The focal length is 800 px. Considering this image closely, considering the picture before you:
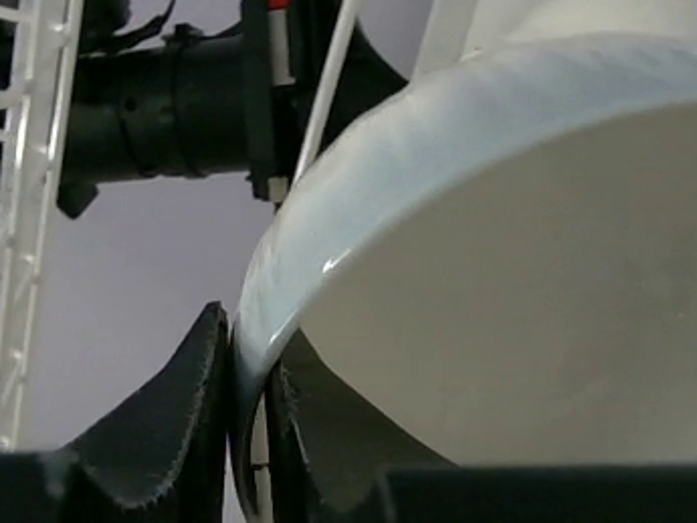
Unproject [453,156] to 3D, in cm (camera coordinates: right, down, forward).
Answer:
(1.5, -1.5, 11.5)

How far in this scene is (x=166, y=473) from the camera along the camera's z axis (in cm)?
7.3

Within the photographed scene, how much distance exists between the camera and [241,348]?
0.121m

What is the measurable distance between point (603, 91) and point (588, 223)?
6.3cm

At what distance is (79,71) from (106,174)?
45 mm

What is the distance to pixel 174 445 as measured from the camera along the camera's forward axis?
8.2 centimetres

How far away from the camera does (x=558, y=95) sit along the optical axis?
0.373 feet

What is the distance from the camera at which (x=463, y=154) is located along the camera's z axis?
115 mm

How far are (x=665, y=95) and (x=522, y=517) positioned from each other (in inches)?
3.64

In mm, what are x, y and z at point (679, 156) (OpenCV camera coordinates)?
(61, -20, 154)

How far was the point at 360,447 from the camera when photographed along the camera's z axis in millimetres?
83

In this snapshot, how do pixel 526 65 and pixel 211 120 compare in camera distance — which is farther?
pixel 211 120

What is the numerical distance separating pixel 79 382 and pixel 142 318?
0.098 metres

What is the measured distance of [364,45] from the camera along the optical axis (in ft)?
0.994

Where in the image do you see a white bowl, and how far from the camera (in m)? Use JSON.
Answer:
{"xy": [605, 295], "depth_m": 0.181}

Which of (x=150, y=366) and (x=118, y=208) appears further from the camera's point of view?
(x=150, y=366)

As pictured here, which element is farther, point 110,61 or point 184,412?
point 110,61

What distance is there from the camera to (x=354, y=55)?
302 mm
